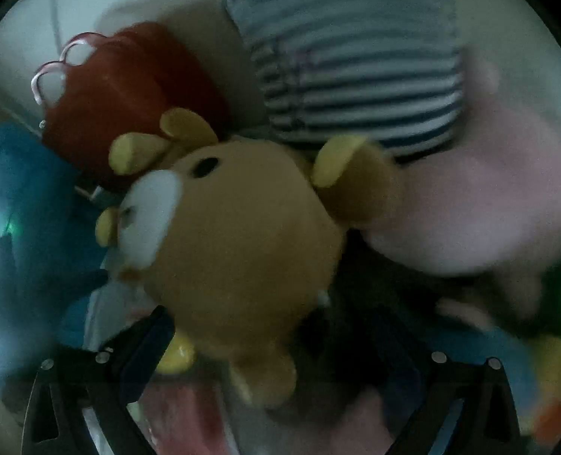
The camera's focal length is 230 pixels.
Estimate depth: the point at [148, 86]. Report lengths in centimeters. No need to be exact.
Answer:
17
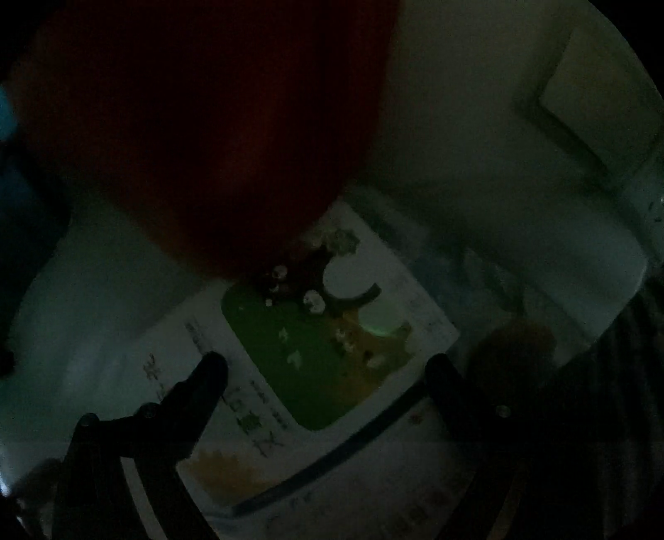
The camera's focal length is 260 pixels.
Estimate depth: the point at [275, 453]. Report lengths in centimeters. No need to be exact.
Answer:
9
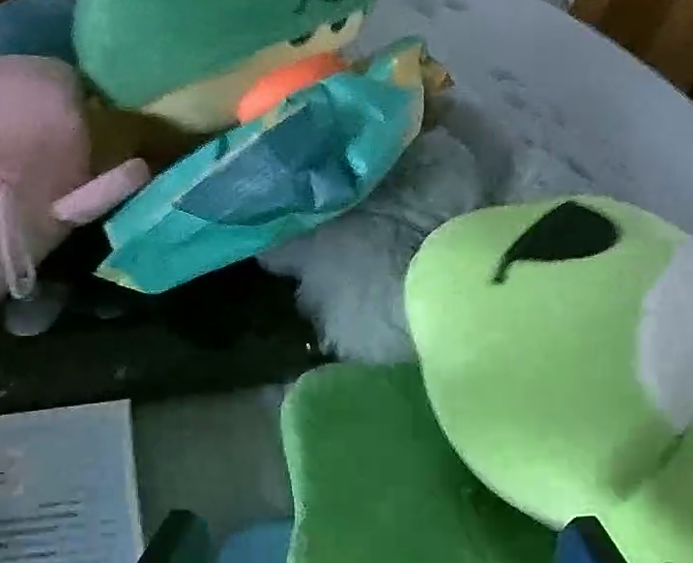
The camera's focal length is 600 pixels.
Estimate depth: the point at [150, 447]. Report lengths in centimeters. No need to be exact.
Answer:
21
